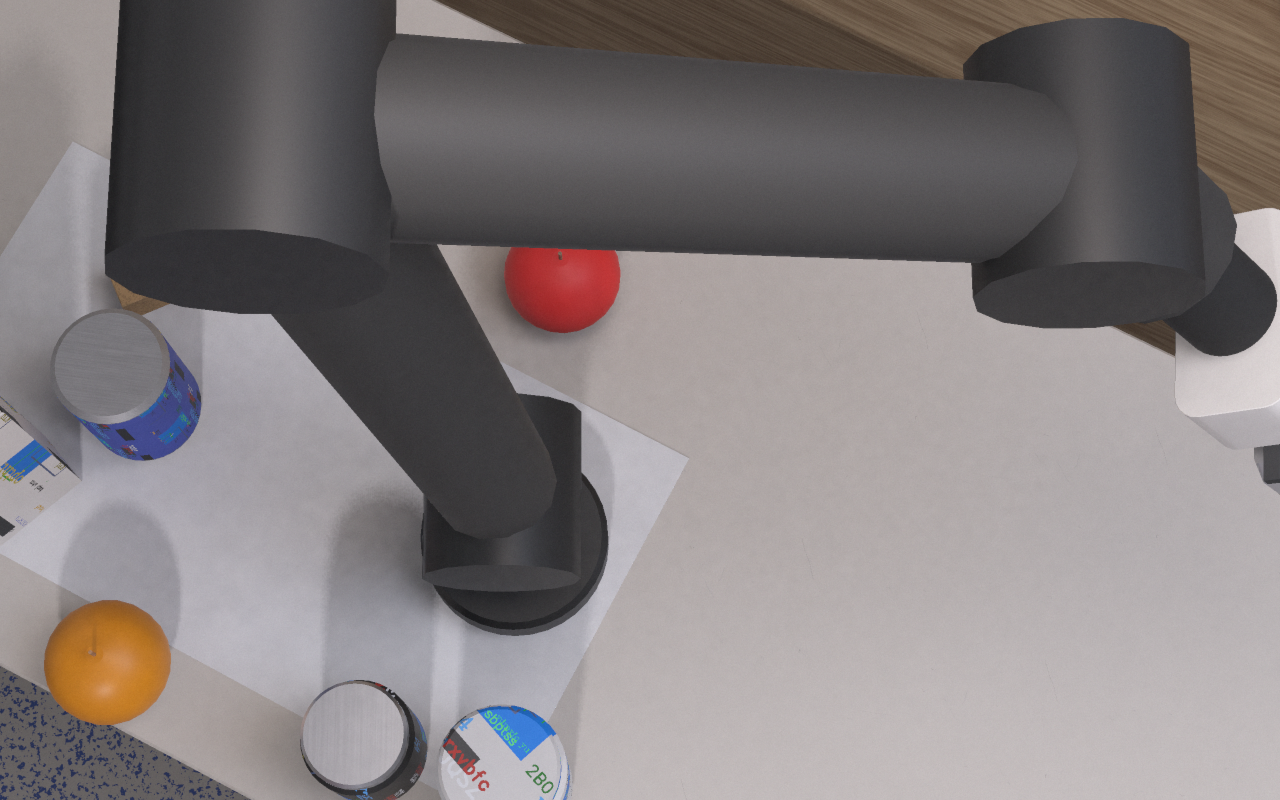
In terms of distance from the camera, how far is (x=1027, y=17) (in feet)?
4.944

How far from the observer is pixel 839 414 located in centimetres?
146.5

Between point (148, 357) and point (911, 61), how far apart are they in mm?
631

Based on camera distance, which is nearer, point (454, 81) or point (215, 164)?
point (215, 164)

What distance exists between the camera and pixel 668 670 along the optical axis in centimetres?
142.3

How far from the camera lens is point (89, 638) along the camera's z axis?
4.447 feet

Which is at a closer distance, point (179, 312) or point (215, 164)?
point (215, 164)

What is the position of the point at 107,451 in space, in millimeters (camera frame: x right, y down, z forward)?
(-352, 34, 1457)

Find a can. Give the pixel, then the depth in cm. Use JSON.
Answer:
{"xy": [125, 384], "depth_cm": 135.5}

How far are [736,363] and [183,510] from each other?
0.378m

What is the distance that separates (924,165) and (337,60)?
23.0 cm

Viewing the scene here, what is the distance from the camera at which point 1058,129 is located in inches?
33.10

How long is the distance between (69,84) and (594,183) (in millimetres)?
873

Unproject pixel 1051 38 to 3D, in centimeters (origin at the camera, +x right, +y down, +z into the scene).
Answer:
(16.0, -14.0, 85.7)

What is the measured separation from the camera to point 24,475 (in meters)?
1.372

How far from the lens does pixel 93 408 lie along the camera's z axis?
1.351 meters

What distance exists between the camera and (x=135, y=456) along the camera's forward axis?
1439 mm
